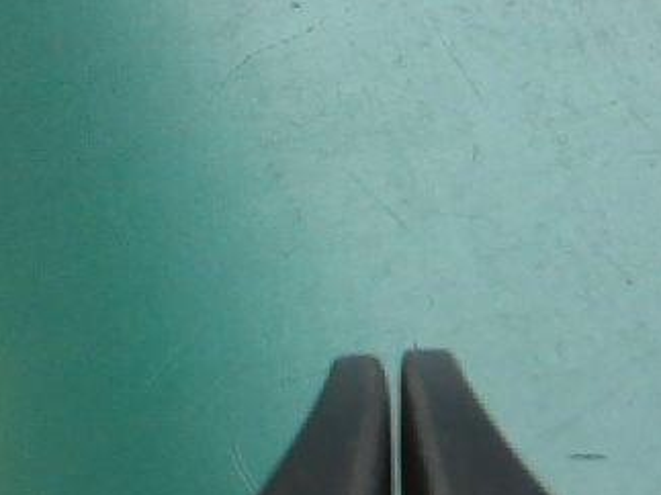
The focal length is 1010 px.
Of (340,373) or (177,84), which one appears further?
(177,84)

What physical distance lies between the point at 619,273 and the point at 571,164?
3.9 cm

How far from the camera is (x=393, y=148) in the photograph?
31.9 centimetres

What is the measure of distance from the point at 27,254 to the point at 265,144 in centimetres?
8.0

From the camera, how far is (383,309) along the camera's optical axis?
291mm

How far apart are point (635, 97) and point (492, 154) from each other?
0.051 metres

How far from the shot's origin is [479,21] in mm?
341

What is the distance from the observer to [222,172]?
1.058 feet

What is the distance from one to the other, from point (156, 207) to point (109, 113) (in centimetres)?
4.3

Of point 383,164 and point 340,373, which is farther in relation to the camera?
point 383,164

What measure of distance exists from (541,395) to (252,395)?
0.078m

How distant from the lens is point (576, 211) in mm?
299

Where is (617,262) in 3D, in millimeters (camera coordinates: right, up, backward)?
(82, -4, -289)

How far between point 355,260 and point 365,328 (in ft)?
0.073

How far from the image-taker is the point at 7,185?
0.331 m

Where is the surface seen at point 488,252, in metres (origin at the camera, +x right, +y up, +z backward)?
(0.046, -0.002, -0.296)

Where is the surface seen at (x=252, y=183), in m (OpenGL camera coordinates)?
(-0.024, 0.020, -0.319)

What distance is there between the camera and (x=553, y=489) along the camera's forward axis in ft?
0.857

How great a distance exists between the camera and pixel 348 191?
31.3 centimetres

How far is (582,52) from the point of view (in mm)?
329
